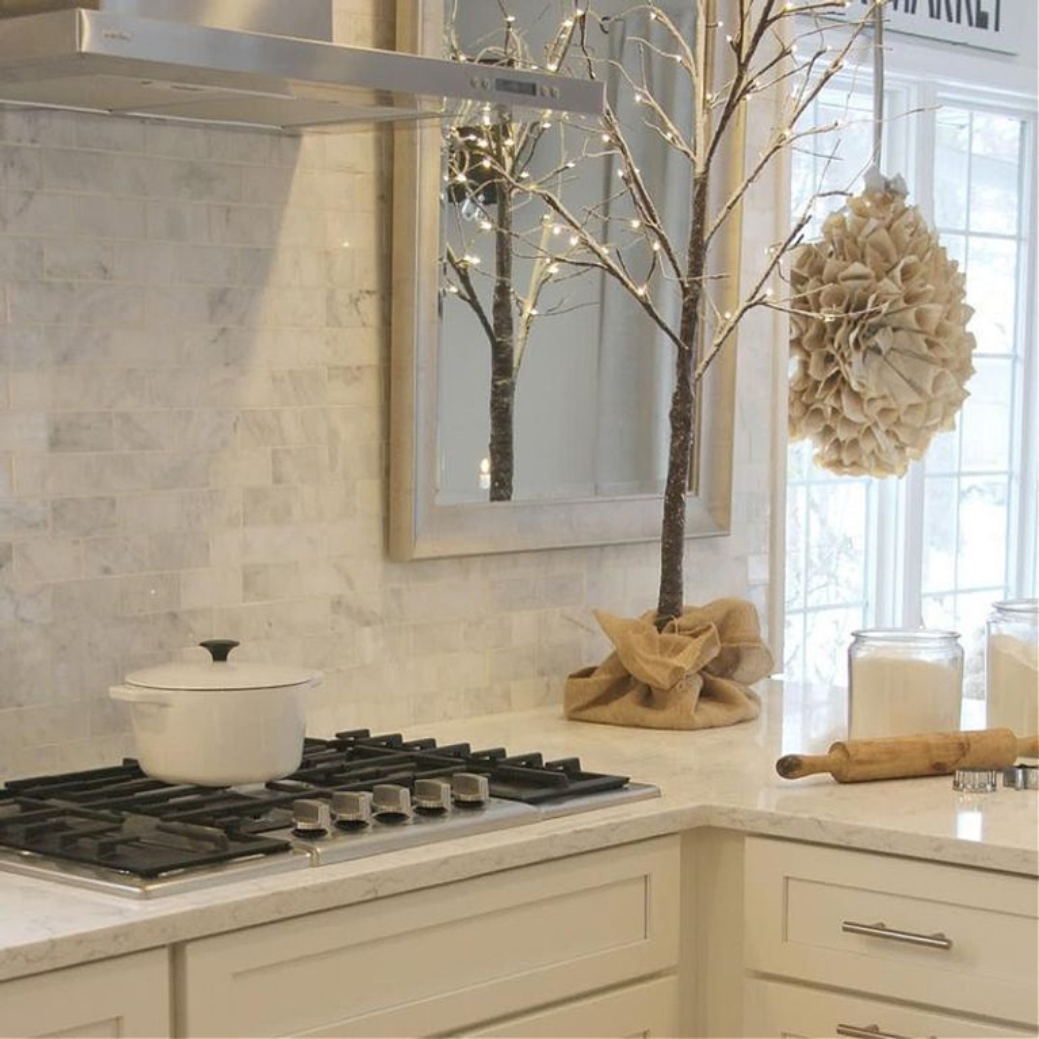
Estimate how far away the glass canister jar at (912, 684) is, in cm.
265.6
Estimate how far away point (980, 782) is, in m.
2.45
